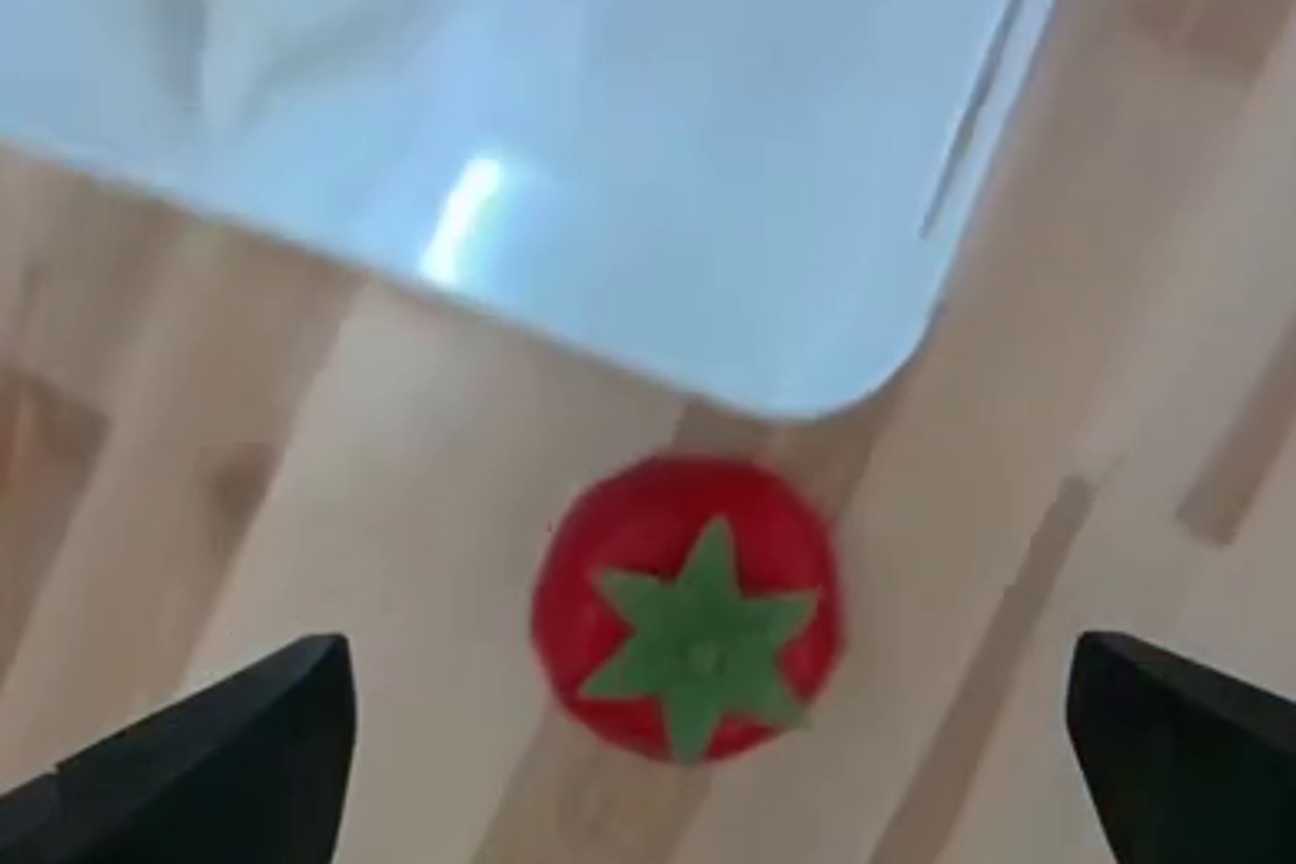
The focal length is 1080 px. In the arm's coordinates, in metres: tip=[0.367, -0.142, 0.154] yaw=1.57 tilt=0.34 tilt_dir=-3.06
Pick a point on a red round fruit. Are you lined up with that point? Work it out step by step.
Red round fruit: pixel (692, 606)
Where the gripper would land: (684, 597)
Gap right in the image ≈ 0.001 m
Gap up in the image ≈ -0.001 m
Image right, in the arm's axes = (cos(yaw), sin(yaw)) = (cos(1.57), sin(1.57)) = (0.001, 1.000)
Image up, in the arm's axes = (-sin(yaw), cos(yaw)) = (-1.000, 0.001)
Move = gap right × image right + gap up × image up = 0.001 × (0.001, 1.000) + (-0.001) × (-1.000, 0.001) = (0.001, 0.001) m
Goal = tip + move = (0.367, -0.142) + (0.001, 0.001) = (0.368, -0.141) m
Length of the move = √(0.001² + 0.001²) = 0.001 m
Lined up (within 0.02 m)? 0.001 < 0.02, so yes
